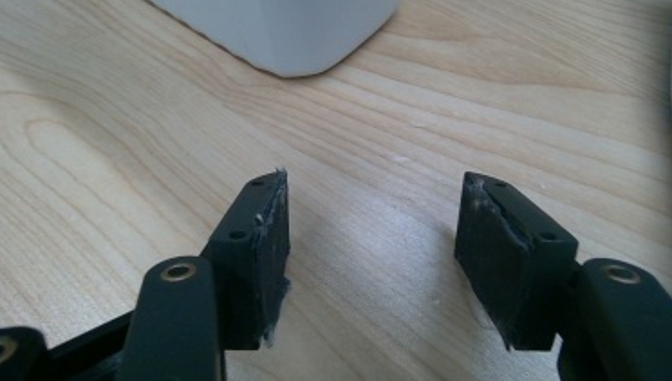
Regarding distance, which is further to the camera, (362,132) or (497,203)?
(362,132)

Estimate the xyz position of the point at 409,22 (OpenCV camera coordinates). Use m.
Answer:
(0.029, -0.067, 0.156)

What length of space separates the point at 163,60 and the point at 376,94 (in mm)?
83

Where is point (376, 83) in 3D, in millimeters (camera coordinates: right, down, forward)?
(15, -38, 140)

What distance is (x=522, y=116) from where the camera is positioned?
13.0 centimetres

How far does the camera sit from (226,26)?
132 mm

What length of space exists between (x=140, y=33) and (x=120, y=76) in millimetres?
24

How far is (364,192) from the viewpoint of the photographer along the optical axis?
11.8 centimetres

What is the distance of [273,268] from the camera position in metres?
0.079

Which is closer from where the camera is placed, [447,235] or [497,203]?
[497,203]

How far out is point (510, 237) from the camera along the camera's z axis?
0.235 feet

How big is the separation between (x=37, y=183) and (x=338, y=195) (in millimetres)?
95

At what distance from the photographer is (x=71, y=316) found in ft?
0.338

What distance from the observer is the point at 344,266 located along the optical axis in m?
0.107

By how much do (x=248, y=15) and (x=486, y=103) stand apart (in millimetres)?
83

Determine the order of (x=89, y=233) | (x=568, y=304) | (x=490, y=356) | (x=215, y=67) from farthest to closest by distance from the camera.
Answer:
(x=215, y=67)
(x=89, y=233)
(x=490, y=356)
(x=568, y=304)

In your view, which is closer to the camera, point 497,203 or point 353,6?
point 497,203

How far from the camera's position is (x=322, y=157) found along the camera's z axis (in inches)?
4.90

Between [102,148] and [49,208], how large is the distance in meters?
0.024

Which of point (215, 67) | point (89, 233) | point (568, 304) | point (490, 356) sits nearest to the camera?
point (568, 304)

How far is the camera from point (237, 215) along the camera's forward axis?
0.076 m

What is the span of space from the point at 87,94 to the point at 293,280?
0.105 m

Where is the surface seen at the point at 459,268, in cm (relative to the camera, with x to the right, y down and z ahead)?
(3.3, 2.1, 10.5)
